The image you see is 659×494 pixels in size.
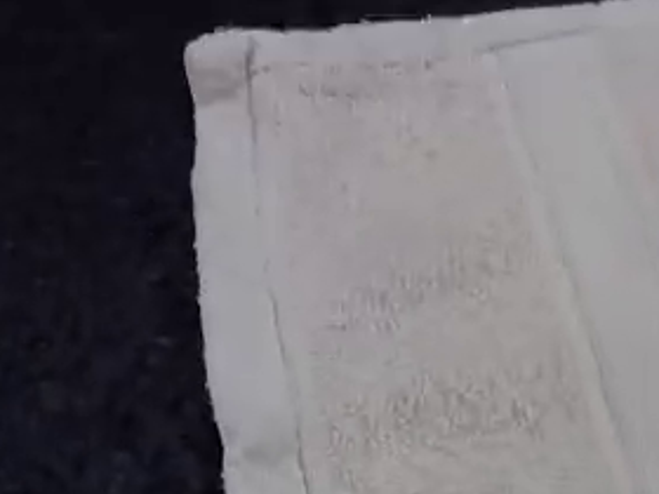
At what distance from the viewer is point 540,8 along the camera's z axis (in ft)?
0.885

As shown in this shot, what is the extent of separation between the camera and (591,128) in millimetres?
252

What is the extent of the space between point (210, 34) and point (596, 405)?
0.358 feet

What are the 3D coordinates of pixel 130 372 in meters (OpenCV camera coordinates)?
(-0.034, 0.022, 0.221)

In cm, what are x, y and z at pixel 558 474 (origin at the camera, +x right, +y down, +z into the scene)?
(3.9, 3.9, 21.3)

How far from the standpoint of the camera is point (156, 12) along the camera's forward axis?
265mm

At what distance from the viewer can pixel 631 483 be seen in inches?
8.35

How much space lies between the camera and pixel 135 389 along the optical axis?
21.9cm

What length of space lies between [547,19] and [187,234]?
0.296ft

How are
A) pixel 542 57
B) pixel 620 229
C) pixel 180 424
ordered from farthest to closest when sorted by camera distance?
1. pixel 542 57
2. pixel 620 229
3. pixel 180 424

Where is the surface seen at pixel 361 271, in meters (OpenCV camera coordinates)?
(0.006, 0.004, 0.232)

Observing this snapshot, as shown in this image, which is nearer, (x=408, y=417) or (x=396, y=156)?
(x=408, y=417)

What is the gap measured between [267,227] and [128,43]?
0.053 m

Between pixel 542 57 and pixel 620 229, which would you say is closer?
pixel 620 229

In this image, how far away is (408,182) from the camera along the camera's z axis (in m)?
0.244

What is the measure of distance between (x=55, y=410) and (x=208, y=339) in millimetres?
29

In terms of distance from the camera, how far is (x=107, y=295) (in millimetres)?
228

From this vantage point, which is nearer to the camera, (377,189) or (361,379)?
(361,379)

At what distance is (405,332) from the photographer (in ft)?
0.743

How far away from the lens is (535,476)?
0.213 metres

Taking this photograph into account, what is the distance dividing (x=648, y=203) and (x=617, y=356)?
0.113 feet

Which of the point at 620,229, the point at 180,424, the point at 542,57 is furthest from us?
the point at 542,57
